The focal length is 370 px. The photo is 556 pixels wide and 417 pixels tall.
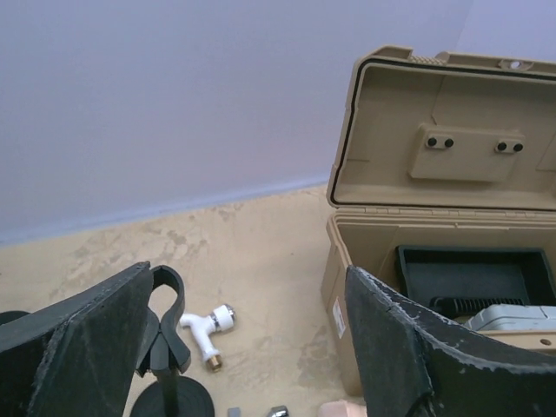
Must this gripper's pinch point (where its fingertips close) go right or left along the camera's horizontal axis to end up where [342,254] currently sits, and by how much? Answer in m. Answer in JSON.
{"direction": "right", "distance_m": 0.103}

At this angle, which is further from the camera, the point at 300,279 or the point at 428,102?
the point at 300,279

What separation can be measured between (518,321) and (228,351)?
40.9 centimetres

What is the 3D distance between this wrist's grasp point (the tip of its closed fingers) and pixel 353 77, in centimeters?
41.8

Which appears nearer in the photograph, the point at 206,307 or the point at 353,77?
the point at 353,77

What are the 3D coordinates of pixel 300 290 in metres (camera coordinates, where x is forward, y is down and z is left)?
(0.687, 0.151, -0.040)

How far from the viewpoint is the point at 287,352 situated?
0.59 metres

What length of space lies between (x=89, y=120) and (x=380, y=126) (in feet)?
1.61

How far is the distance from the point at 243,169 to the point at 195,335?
1.347ft

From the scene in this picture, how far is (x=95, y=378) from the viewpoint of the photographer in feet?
0.31

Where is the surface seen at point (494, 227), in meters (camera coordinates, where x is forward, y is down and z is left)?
(0.635, 0.032, -0.366)

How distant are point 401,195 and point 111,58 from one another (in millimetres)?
530

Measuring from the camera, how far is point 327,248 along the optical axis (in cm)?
78.9

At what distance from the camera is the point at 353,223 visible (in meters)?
0.59

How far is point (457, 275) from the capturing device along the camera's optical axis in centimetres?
66.4

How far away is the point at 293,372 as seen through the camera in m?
0.56

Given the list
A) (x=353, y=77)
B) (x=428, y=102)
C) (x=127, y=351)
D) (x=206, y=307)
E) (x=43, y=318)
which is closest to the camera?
(x=43, y=318)

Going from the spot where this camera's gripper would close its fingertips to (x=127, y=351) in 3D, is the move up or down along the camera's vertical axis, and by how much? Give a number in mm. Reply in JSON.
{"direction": "down", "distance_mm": 20}

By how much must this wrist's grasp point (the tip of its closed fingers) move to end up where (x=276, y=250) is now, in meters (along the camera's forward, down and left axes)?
(0.613, 0.060, -0.008)

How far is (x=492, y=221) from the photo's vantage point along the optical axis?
636mm

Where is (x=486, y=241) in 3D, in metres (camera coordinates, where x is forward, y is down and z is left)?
(0.652, 0.057, -0.362)

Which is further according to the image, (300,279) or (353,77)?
(300,279)

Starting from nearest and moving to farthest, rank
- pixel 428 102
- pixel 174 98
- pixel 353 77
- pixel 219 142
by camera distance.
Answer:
pixel 353 77
pixel 428 102
pixel 174 98
pixel 219 142

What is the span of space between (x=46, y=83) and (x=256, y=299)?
19.47 inches

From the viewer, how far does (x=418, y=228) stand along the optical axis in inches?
24.25

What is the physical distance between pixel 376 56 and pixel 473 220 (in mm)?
333

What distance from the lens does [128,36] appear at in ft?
1.95
